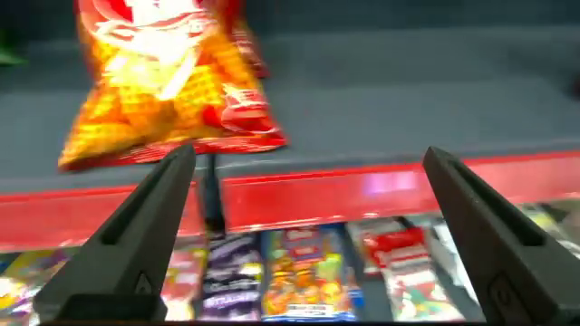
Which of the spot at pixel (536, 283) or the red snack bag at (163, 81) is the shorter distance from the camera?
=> the spot at pixel (536, 283)
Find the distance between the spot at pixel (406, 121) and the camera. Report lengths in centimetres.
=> It's 26.5 centimetres away.
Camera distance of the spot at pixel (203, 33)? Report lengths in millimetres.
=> Roughly 207 millimetres from the viewpoint.
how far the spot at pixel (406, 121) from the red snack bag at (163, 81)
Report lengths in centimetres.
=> Best guess: 20.2 centimetres.
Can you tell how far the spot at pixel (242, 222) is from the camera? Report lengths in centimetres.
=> Looks like 22.5 centimetres.
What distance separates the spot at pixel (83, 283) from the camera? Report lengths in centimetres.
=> About 6.4 centimetres.
